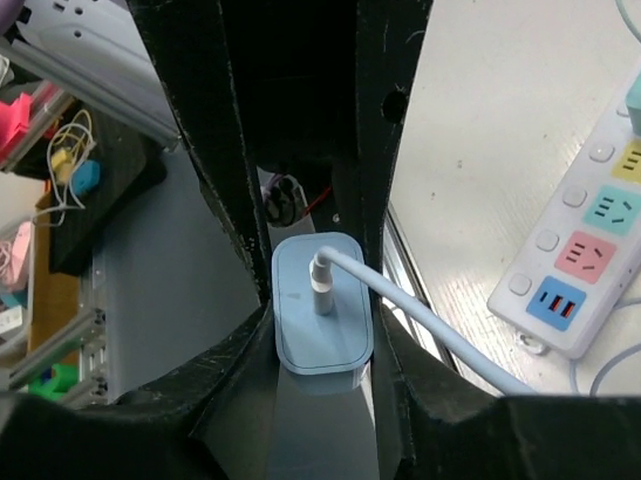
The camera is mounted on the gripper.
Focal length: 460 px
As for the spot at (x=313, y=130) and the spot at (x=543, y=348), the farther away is the spot at (x=543, y=348).
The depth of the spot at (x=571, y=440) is 3.1 cm.
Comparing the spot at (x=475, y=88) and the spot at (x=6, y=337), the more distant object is the spot at (x=6, y=337).
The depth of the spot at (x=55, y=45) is 41.2 cm.
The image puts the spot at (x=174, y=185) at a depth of 77.9 cm.
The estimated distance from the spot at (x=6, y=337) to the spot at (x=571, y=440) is 140.7 cm.
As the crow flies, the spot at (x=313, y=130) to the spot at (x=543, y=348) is 29.4 cm.
